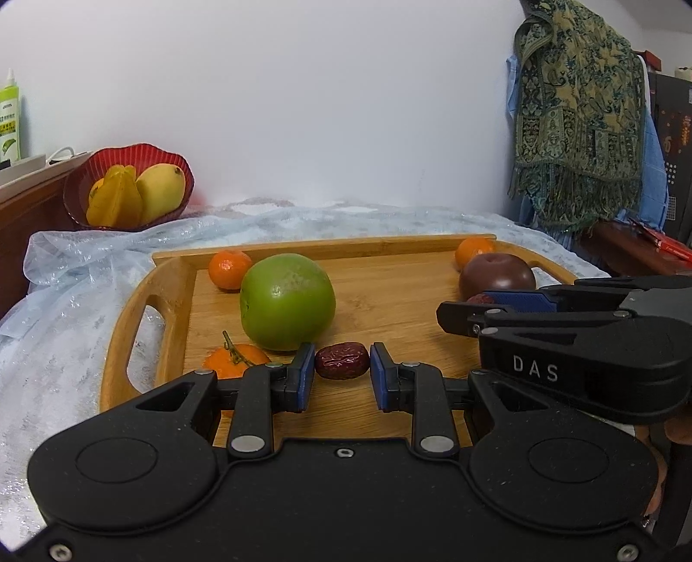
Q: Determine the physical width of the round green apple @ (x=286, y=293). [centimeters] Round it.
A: 6 cm or so.
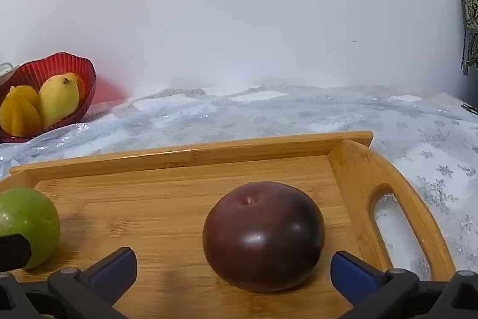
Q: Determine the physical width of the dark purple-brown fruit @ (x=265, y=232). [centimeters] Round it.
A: 6 cm or so.
